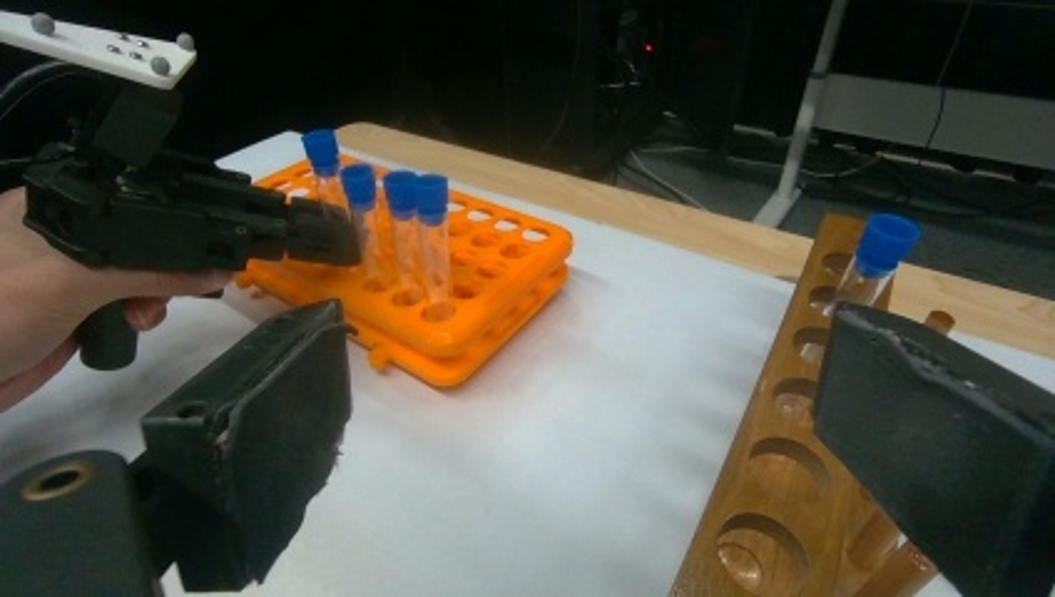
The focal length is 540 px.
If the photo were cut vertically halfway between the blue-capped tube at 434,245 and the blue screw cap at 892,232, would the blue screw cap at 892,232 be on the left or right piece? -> right
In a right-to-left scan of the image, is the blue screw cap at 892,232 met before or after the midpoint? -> before
